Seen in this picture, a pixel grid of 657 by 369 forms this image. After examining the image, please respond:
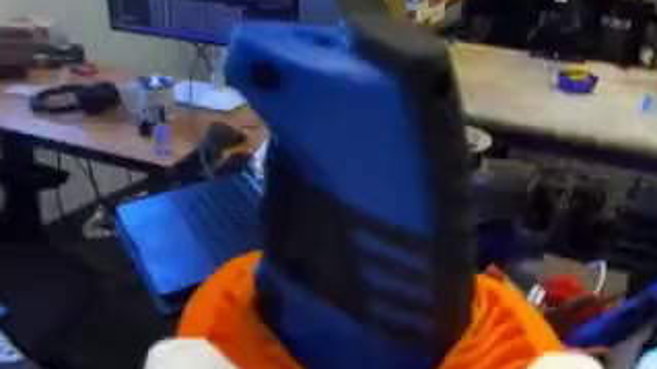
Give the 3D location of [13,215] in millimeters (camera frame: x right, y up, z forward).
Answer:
(-914, -92, 2222)

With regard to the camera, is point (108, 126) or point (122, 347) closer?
point (108, 126)

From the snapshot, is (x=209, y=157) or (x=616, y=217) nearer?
(x=209, y=157)

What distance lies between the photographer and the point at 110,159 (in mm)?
1800

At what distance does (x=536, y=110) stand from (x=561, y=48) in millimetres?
865

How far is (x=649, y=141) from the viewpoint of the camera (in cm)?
206.8

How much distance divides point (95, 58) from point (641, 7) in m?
3.289

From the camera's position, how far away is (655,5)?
4.880m

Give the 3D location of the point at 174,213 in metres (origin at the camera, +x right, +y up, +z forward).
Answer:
(-0.263, -0.050, 1.299)

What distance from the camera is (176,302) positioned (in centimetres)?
107.5

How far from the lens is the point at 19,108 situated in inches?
81.64

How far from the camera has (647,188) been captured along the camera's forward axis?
3.001m

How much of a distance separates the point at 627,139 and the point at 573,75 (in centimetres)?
53.8

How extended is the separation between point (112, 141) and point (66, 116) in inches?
9.81

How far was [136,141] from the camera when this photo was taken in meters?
1.866

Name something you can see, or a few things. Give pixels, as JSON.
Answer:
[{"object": "fat blue screwdriver", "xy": [357, 190]}]

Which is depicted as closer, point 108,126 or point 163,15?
point 108,126

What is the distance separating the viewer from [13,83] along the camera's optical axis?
230.0cm
